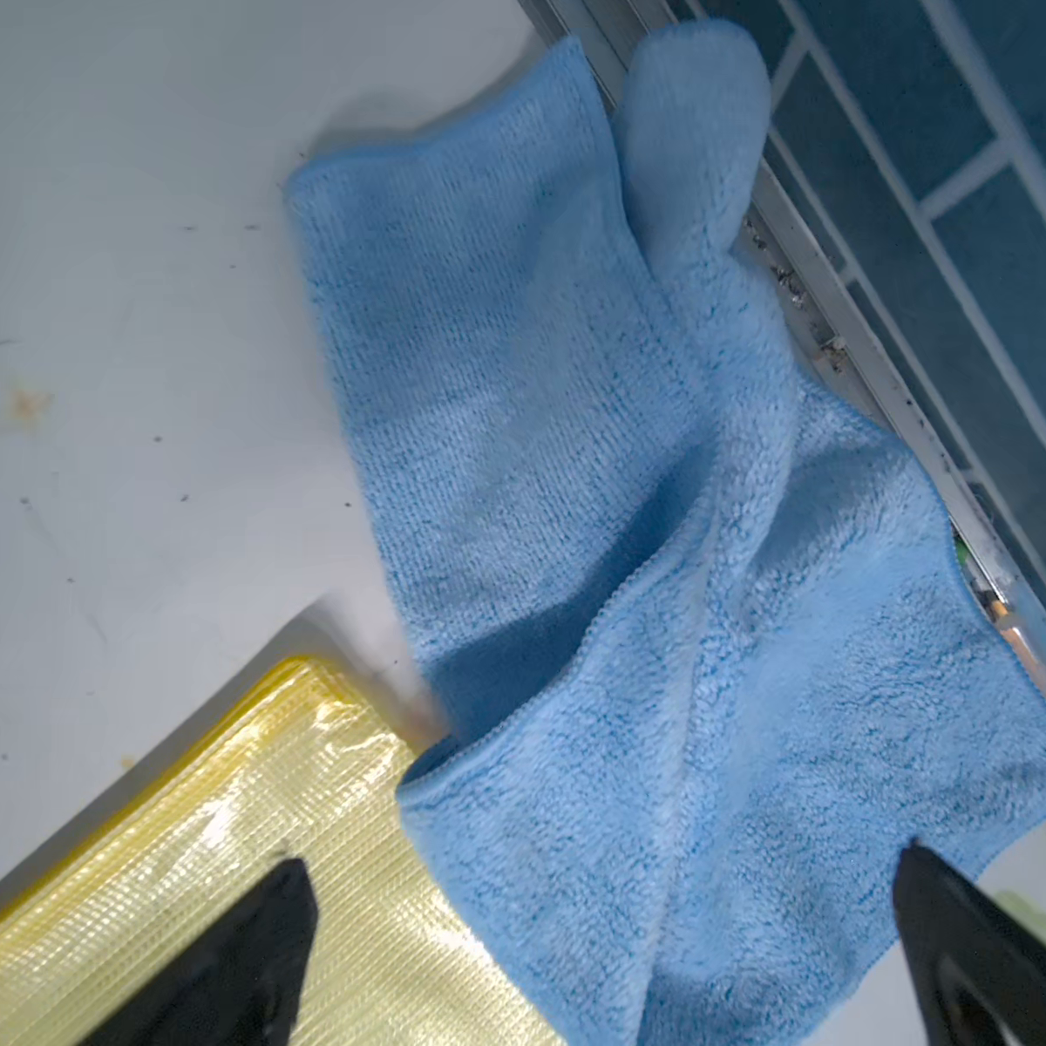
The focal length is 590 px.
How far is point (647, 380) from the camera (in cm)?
18.0
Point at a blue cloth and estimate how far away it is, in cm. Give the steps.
Pixel: (735, 695)
Edges: (438, 134), (841, 998)
Size in the image = sqrt((841 - 438)^2 + (998 - 134)^2) = 953 px
Physical size: about 30.5 cm
Depth = focal length * physical size / size in the image = 590 * 30.5 / 953 = 18.9 cm
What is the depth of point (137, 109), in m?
0.178
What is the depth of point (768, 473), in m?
0.173
